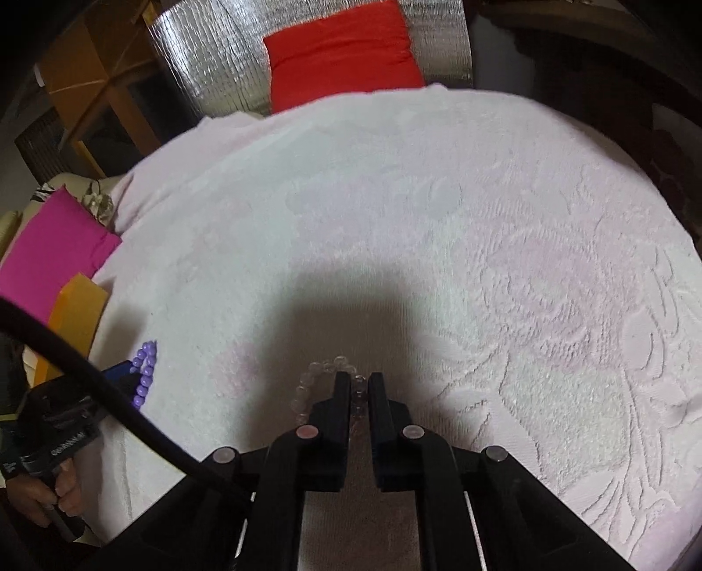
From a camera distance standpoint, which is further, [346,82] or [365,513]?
[346,82]

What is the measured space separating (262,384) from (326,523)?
8.9cm

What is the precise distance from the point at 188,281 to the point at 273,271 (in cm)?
10.7

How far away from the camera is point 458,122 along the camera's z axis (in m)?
0.28

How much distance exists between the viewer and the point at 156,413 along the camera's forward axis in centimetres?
16.0

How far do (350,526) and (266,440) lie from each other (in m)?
0.07

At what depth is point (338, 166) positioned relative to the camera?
0.851 ft

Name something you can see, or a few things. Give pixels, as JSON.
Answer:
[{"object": "clear bead bracelet", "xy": [316, 382]}, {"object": "magenta box", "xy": [48, 250]}]

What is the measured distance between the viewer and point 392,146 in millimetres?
263

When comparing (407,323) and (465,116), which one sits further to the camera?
(465,116)

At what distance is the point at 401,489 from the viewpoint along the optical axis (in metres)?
0.07

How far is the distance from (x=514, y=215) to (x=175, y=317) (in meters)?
0.30

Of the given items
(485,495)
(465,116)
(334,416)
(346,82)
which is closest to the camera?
(485,495)

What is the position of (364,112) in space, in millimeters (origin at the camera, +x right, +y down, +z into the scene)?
(14, -321, 357)

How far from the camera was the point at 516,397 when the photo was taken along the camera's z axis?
11.5 cm

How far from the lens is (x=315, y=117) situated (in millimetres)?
403

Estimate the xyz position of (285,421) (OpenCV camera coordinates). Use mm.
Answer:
(-39, 62, 137)

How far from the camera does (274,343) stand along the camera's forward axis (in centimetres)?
16.5
